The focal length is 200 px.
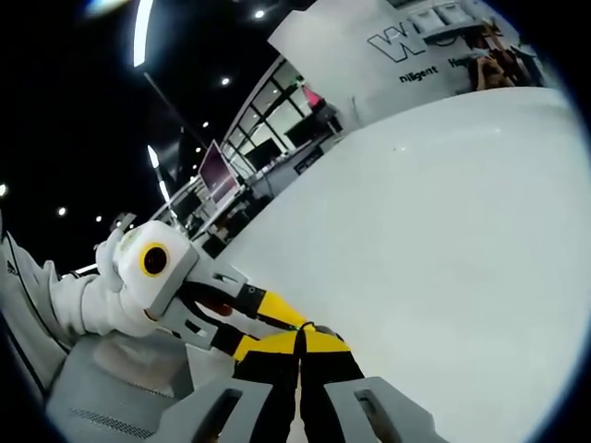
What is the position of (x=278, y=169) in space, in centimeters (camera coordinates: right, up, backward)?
(-22.6, 75.9, -217.5)

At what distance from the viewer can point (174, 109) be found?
46.3 cm

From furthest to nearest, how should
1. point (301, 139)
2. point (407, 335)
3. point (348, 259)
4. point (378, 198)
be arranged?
point (301, 139)
point (378, 198)
point (348, 259)
point (407, 335)

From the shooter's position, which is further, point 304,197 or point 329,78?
point 329,78

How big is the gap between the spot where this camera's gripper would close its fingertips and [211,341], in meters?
0.07

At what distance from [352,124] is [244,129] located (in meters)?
3.05

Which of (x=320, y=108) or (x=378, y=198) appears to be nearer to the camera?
(x=378, y=198)

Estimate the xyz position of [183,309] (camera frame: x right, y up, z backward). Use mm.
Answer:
(-101, -66, -141)

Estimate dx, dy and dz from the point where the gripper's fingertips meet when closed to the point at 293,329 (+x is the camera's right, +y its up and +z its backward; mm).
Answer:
(-8, -11, -13)

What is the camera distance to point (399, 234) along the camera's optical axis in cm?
18.9

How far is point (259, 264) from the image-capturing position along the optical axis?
356 mm

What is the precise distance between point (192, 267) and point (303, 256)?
0.16 m

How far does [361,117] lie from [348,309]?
2.41 m

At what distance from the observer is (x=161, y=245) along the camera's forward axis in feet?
0.42

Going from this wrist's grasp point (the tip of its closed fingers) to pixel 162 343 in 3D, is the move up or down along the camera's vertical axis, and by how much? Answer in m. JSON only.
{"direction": "down", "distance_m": 0.145}

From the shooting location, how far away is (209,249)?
143.77 inches

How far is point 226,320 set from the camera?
0.872 ft

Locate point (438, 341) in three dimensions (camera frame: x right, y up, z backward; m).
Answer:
(0.090, -0.069, -0.087)

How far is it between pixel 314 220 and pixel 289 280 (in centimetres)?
14.1

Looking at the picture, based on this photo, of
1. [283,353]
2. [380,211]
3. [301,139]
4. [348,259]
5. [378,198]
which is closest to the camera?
[283,353]

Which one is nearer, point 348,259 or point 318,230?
point 348,259

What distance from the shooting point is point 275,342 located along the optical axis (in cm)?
8.4

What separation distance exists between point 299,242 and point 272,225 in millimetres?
183

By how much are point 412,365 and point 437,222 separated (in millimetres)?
140

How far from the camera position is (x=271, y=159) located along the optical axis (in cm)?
261.9

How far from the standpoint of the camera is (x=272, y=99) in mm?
3124

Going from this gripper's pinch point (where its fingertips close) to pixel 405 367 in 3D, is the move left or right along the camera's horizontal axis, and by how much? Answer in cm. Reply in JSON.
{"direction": "right", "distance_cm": 6.5}
